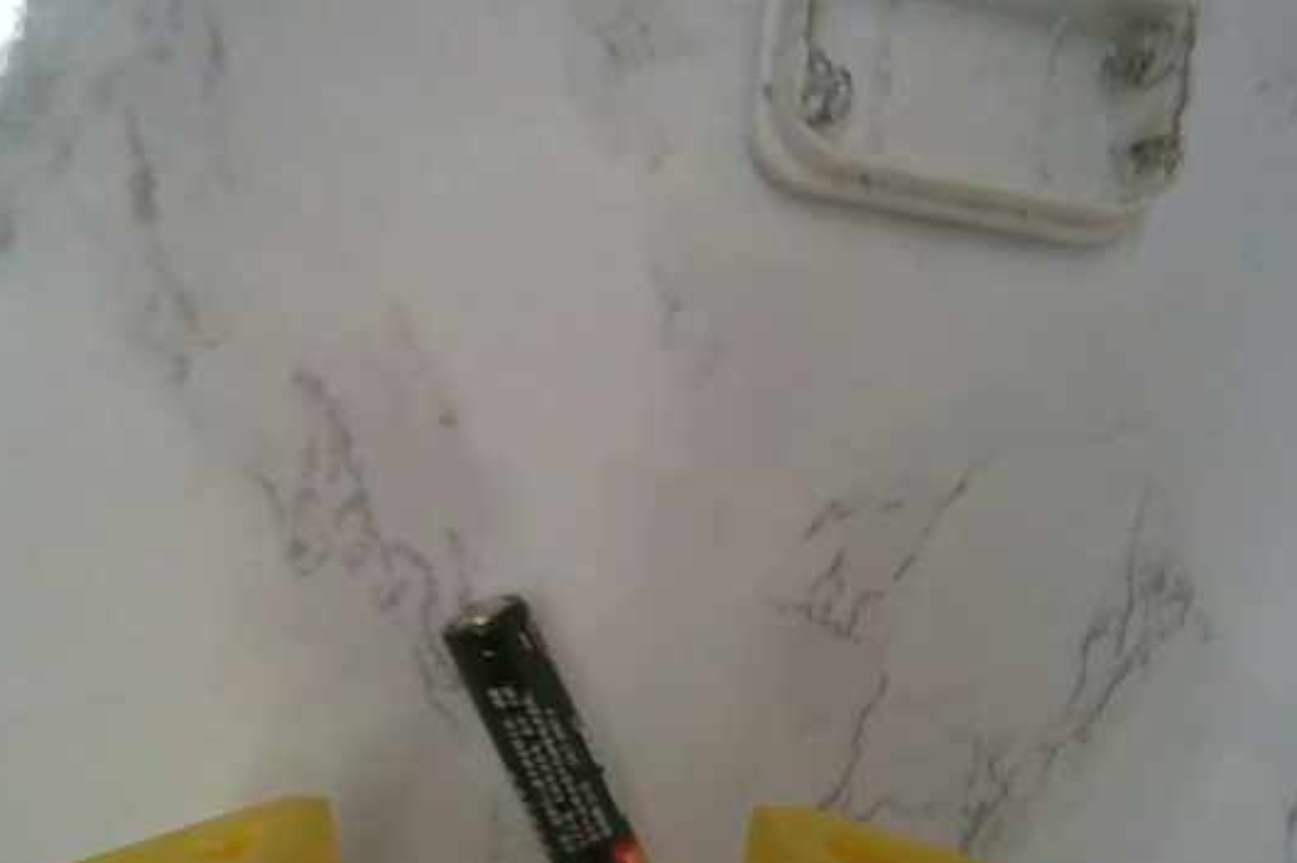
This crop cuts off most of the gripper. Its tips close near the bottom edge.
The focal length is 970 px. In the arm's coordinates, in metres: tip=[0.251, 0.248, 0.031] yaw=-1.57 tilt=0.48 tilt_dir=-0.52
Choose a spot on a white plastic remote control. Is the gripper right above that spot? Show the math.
White plastic remote control: pixel (979, 64)
Spot straight below the gripper: (513, 802)
Gap right in the picture: about 0.062 m
Gap up in the picture: about 0.088 m
Picture right, in the arm's axes = (cos(yaw), sin(yaw)) = (cos(-1.57), sin(-1.57)) = (0.001, -1.000)
Picture up, in the arm's axes = (-sin(yaw), cos(yaw)) = (1.000, 0.001)
Move = gap right * picture right + gap up * picture up = 0.062 * (0.001, -1.000) + 0.088 * (1.000, 0.001) = (0.088, -0.062) m
New position = tip + move = (0.251, 0.248) + (0.088, -0.062) = (0.339, 0.186) m
Distance to move = sqrt(0.088^2 + (-0.062)^2) = 0.108 m
Lined up (within 0.02 m)? 0.108 >= 0.02, so no
